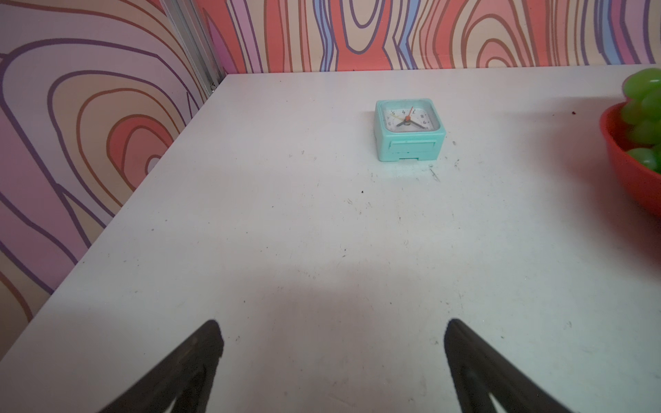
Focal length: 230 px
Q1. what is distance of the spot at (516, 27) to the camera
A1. Approximately 32.8 cm

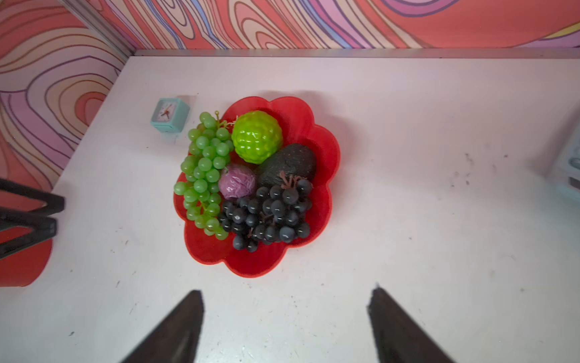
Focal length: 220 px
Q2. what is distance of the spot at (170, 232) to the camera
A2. Approximately 39.2 cm

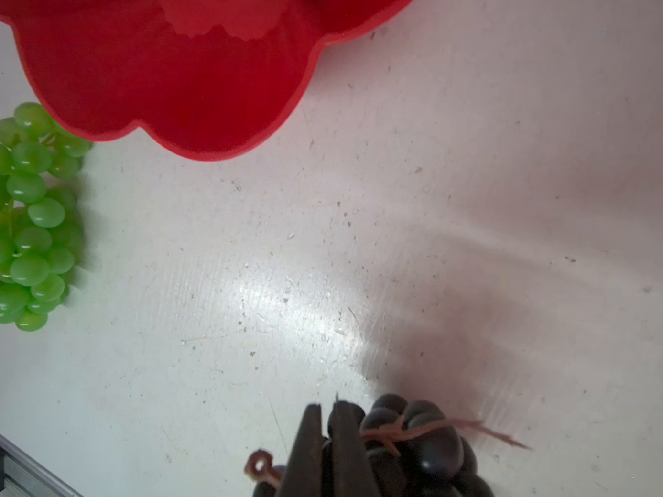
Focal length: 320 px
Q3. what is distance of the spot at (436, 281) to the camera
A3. Approximately 16.4 cm

